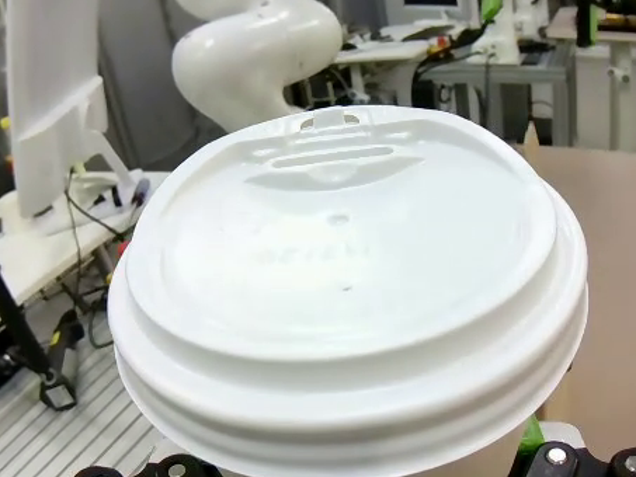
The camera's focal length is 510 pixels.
<question>What's the depth of point <54, 476> in this frame? Reply in plain English.</question>
<answer>Point <54, 476> sits 51.2 cm from the camera.</answer>
<question>So is point <449, 66> further from the camera than 100 cm, would you say? Return a boolean.</question>
<answer>true</answer>
<question>Give me the depth of point <93, 232>. Reply in plain English.</question>
<answer>The estimated depth of point <93, 232> from the camera is 84.5 cm.</answer>
<question>Could you work out the distance between point <614, 281> and point <449, 66>? Reply in plain English.</question>
<answer>The segment joining point <614, 281> and point <449, 66> has a length of 171.1 cm.</answer>
<question>How much farther from the camera is point <31, 254> than point <614, 281>? Reply in plain English.</question>
<answer>With point <614, 281> set to zero depth, point <31, 254> sits at 43.2 cm.</answer>
